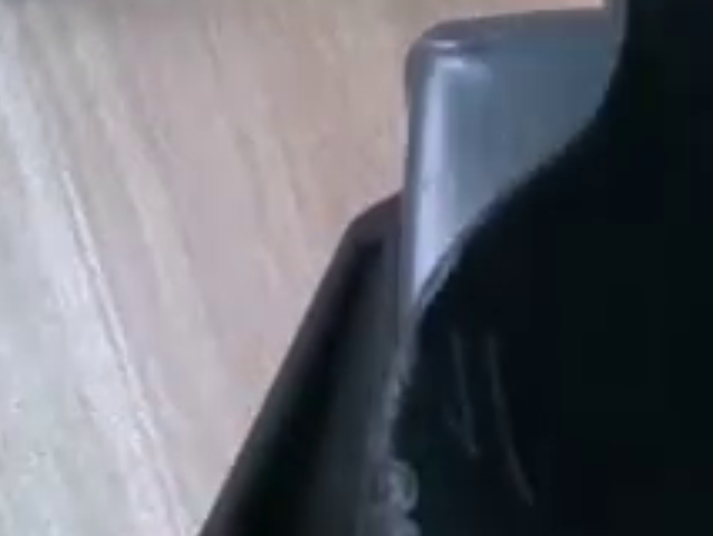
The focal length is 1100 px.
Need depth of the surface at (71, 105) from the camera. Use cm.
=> 34 centimetres
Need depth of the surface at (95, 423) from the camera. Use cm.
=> 33 centimetres
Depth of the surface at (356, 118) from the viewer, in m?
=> 0.39 metres
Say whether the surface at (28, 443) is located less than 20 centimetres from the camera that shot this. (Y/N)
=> N
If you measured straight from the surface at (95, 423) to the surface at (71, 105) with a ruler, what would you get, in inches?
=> 4 inches
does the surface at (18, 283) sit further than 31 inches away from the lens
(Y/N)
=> N
